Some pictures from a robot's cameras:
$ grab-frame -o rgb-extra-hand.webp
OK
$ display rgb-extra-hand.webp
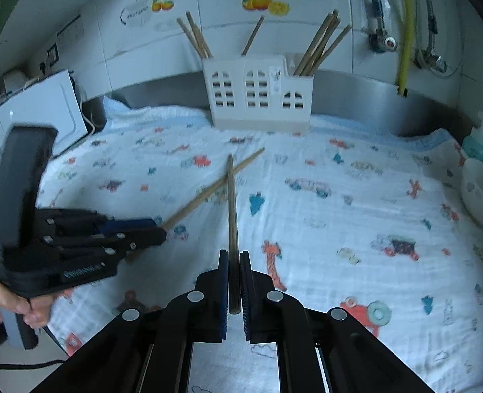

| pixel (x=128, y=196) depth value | 0.249m |
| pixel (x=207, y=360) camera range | 0.106m |
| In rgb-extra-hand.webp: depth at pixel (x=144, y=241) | 0.165m |
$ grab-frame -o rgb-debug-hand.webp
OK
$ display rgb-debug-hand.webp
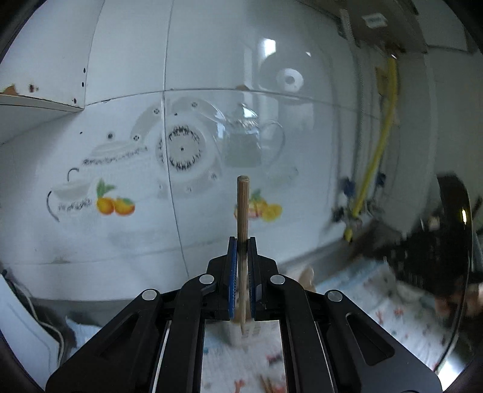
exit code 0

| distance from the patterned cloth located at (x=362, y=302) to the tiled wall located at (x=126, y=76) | 0.692m |
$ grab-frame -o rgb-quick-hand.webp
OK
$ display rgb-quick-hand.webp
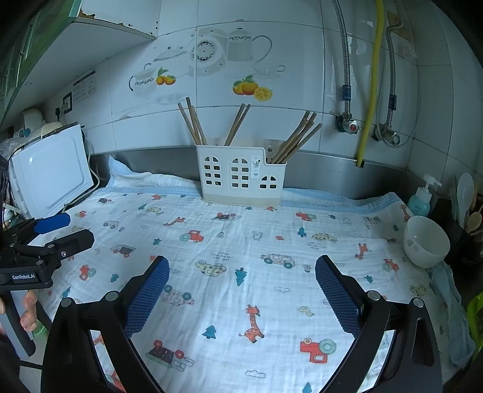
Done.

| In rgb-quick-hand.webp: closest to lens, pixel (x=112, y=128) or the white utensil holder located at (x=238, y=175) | the white utensil holder located at (x=238, y=175) |
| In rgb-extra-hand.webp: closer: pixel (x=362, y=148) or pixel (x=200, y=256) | pixel (x=200, y=256) |
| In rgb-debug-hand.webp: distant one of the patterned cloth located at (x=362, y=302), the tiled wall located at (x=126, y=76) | the patterned cloth |
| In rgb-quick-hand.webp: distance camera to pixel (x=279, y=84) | 0.380m |
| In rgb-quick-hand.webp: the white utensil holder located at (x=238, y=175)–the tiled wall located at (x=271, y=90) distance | 0.233m |
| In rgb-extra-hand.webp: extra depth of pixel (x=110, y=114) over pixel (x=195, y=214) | 0.275m |
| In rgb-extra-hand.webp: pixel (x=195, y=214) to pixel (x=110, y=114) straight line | 0.506m |
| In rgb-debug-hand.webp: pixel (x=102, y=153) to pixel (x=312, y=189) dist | 0.389m |
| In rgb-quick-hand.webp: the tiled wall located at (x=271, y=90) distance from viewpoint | 0.393m |
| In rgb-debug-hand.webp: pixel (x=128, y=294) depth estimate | 0.282m |
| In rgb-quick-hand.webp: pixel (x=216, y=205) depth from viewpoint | 0.435m |
